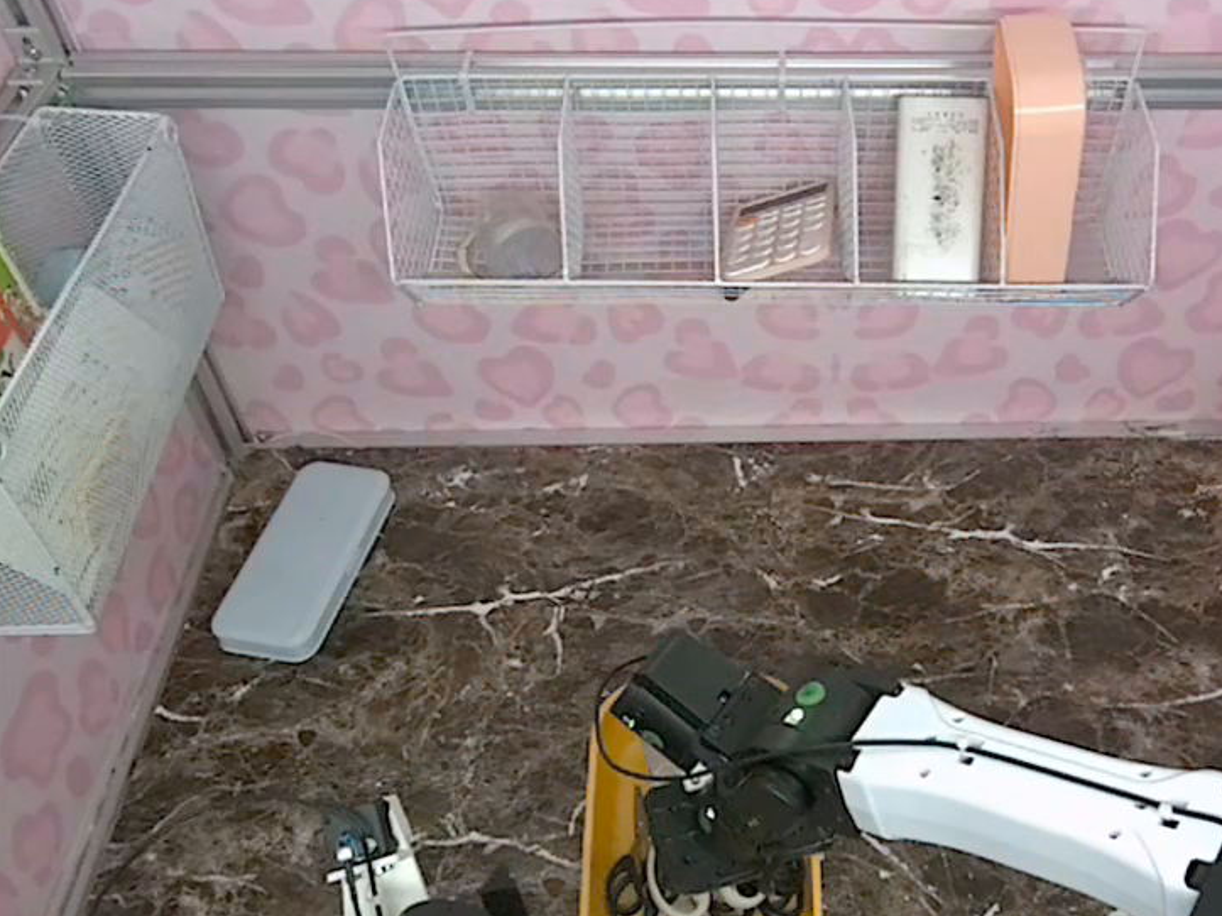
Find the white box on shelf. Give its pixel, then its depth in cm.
(938, 141), 93.5 cm
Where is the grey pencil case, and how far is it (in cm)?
(311, 545), 113.3 cm
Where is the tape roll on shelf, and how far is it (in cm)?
(506, 247), 94.6 cm
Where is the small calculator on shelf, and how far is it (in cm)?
(795, 227), 95.9 cm
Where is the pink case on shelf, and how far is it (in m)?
(1040, 70), 0.831 m
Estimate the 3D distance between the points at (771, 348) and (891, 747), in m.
0.66
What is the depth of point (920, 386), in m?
1.24
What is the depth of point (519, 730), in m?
1.03
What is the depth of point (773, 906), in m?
0.91
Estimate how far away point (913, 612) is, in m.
1.10
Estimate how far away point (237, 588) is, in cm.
109.4
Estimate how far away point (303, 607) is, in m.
1.08
